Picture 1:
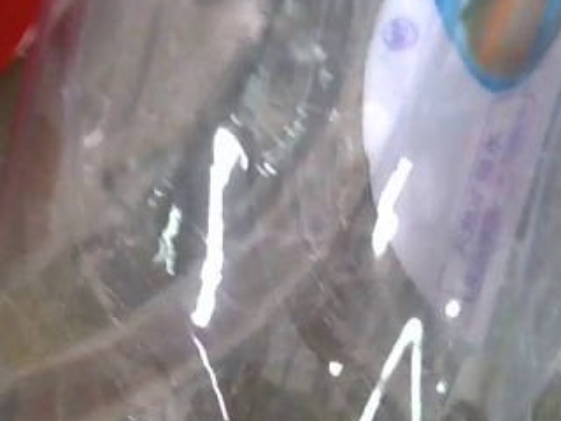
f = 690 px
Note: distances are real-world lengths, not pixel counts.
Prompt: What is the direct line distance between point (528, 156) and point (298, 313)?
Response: 37 millimetres

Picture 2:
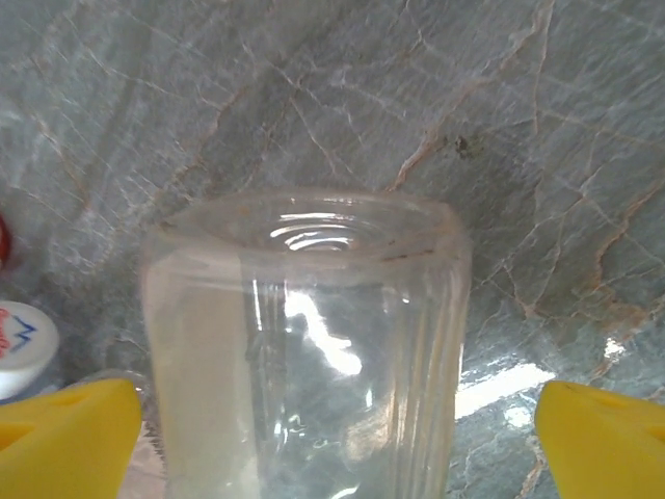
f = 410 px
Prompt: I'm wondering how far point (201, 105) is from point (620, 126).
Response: 120 millimetres

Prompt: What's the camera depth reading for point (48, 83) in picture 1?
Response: 104 millimetres

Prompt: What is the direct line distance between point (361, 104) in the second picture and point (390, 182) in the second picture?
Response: 24 millimetres

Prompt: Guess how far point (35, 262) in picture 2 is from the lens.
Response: 172 millimetres

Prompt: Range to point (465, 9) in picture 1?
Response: 97 millimetres

